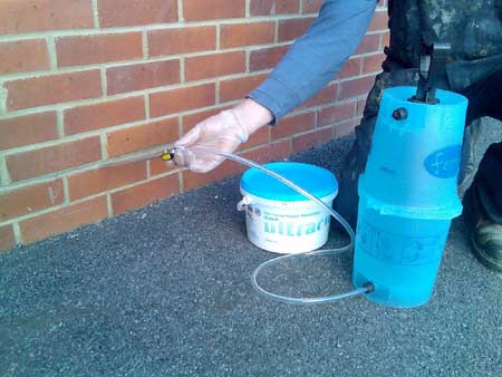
Give me the depth of the white latex glove at (220, 135).
The camera is 1.62 m from the white latex glove at (220, 135).
Give me the depth of the bucket lid.
The camera is 1.82 m from the bucket lid.
Give me the depth of the blue pressure sprayer at (395, 192).
The camera is 1.49 m from the blue pressure sprayer at (395, 192).
